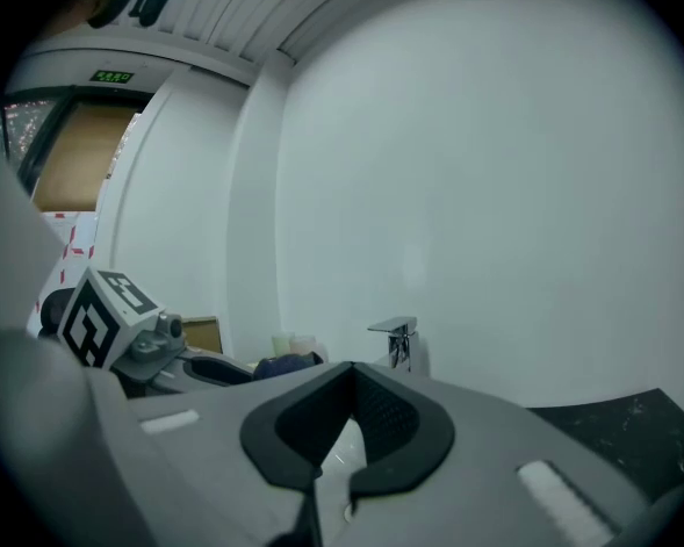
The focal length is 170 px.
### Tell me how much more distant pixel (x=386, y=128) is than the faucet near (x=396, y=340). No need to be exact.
~105 millimetres.

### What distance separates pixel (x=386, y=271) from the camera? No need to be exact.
~366 millimetres.

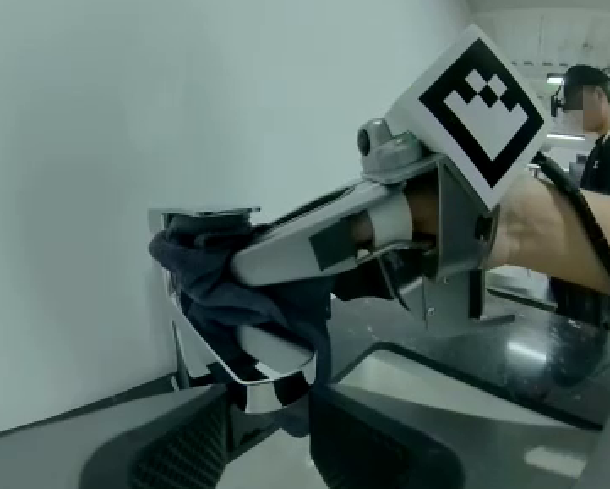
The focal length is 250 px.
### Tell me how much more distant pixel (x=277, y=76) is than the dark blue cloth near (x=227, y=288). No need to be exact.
~148 millimetres.

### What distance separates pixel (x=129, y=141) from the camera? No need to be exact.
~172 millimetres.

